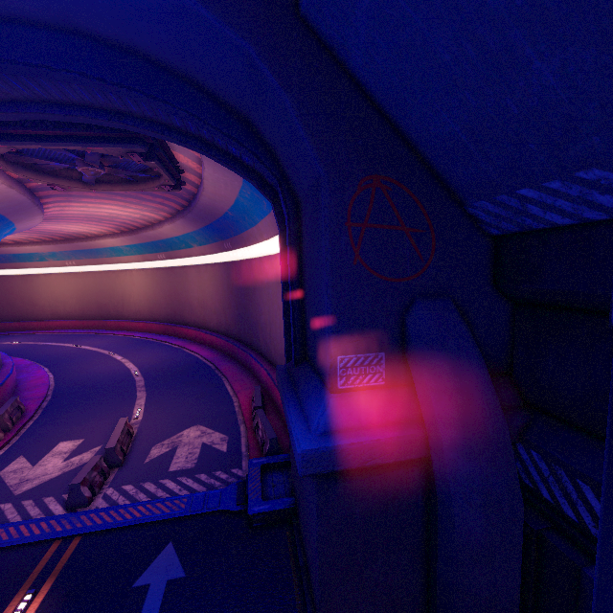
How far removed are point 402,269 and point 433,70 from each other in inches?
112

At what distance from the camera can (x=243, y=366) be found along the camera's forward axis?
72.4 ft

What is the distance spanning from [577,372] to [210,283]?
88.1ft

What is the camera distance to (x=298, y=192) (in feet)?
22.9

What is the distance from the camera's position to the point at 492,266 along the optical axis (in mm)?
5820

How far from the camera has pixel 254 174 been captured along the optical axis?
9297mm

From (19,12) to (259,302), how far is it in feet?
48.4

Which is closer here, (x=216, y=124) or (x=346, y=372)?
(x=346, y=372)

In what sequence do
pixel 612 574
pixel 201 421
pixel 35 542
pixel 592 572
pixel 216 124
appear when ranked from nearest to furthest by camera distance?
pixel 612 574 → pixel 592 572 → pixel 216 124 → pixel 35 542 → pixel 201 421

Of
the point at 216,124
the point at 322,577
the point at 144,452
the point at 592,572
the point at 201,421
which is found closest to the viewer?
the point at 592,572

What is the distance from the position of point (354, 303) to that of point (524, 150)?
10.2ft

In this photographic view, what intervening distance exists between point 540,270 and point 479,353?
1627 millimetres

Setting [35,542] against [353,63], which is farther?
[35,542]

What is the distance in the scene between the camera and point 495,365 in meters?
6.09

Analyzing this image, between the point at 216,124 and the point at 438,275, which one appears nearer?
the point at 438,275

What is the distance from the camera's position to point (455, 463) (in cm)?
454

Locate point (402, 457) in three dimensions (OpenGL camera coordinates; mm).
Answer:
(1607, -2519, -5117)

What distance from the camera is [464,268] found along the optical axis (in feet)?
18.8

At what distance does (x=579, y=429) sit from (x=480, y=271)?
2967 millimetres

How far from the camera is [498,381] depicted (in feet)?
19.8

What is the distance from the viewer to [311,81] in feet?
16.0

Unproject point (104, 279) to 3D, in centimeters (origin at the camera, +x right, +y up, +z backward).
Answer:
(-2594, 351, -3944)

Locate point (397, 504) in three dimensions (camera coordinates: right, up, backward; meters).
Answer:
(1.65, -3.57, -5.54)
